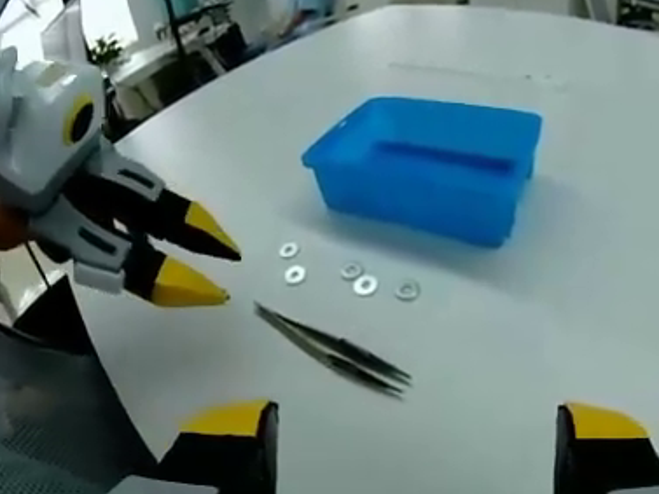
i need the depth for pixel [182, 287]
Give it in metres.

0.199 metres

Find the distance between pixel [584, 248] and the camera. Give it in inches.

8.4 inches

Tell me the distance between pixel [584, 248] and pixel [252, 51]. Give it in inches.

96.0 inches

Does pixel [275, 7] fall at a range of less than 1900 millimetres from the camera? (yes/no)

No

